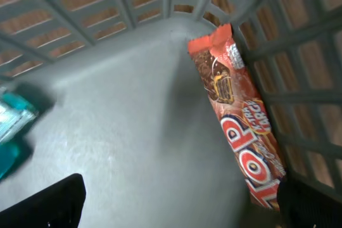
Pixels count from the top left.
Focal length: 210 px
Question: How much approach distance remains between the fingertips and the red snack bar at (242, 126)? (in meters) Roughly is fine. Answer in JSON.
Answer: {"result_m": 0.08}

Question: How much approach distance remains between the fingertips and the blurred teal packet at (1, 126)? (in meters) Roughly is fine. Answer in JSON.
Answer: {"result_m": 0.06}

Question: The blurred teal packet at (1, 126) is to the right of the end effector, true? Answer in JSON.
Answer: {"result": false}

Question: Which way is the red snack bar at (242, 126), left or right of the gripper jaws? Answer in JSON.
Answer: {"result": "right"}

